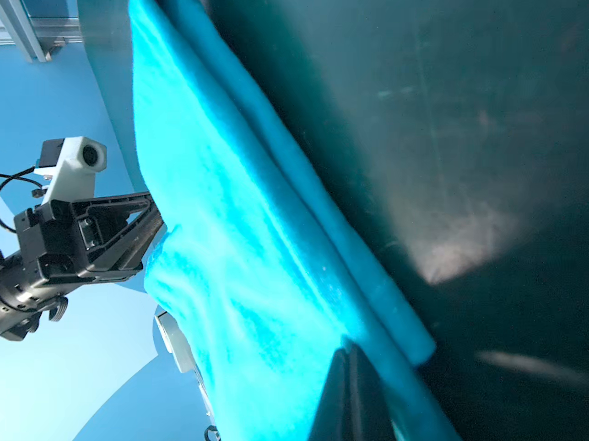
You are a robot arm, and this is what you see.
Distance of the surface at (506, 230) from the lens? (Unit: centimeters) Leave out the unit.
4.9
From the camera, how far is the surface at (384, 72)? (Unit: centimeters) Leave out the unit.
5.9
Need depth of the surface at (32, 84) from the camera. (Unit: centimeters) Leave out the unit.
62.9
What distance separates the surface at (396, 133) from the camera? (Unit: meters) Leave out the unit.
0.062
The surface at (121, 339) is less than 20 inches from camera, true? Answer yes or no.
No
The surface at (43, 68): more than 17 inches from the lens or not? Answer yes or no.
Yes
